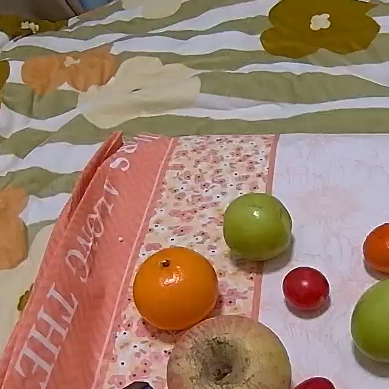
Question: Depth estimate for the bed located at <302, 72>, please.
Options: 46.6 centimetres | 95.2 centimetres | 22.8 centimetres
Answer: 95.2 centimetres

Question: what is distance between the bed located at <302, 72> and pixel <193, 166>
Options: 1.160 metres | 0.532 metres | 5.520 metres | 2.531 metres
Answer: 0.532 metres

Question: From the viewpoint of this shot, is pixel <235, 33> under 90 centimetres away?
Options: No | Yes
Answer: No

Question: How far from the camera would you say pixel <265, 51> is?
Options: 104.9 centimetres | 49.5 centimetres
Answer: 104.9 centimetres

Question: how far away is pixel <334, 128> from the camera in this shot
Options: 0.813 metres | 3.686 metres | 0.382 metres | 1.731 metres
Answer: 0.813 metres

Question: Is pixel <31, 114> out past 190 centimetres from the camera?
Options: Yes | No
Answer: No

